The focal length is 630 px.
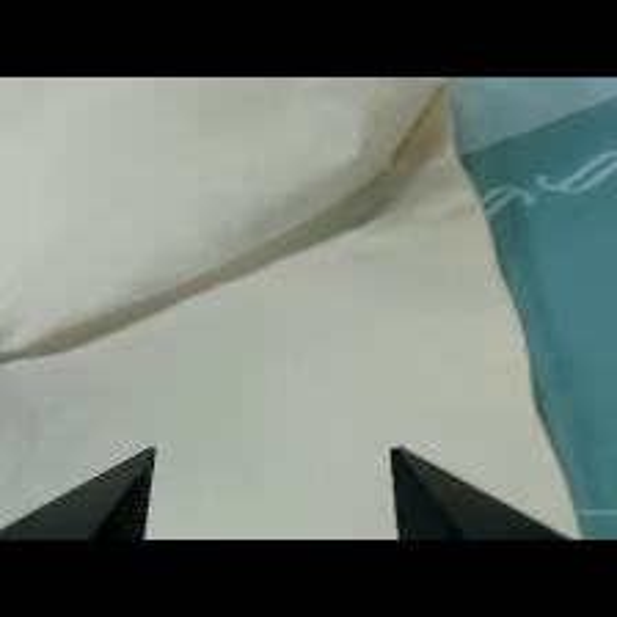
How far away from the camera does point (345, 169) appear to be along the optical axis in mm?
257

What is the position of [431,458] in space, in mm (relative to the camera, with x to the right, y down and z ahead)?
(69, 49, 268)

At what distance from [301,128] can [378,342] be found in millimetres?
96

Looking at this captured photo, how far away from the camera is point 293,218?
0.280 metres

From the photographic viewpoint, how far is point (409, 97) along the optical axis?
232mm

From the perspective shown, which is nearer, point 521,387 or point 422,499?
point 422,499

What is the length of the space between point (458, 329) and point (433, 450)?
5.6 cm

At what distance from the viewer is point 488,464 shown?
25.1 centimetres

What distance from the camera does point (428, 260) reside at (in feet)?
0.801

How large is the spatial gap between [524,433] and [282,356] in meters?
0.117

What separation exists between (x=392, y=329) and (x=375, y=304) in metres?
0.012

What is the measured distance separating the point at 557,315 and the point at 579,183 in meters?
0.045

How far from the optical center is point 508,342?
23.3 centimetres

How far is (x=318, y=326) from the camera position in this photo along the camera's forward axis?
0.288m

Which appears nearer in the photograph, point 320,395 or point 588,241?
point 588,241

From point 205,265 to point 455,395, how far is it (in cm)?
14.2

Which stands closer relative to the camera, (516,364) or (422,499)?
(422,499)

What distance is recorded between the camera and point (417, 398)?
0.265 metres

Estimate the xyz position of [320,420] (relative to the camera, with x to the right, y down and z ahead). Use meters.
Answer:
(0.025, 0.037, 0.303)

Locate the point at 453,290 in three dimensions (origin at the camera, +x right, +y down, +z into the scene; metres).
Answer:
(0.071, -0.020, 0.241)

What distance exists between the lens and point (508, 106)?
21.1cm
